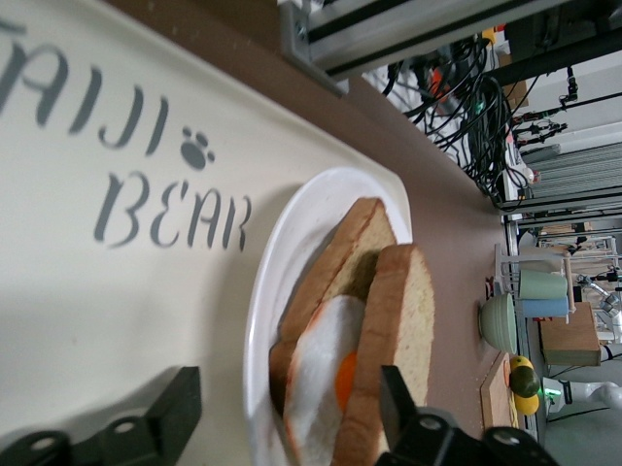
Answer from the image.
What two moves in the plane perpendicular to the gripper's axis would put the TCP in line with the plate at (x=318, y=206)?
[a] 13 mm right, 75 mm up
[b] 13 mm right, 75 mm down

a

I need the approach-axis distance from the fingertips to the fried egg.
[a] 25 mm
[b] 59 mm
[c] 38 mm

a

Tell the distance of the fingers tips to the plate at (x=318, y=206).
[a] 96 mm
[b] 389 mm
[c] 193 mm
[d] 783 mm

a

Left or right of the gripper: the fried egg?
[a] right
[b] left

a

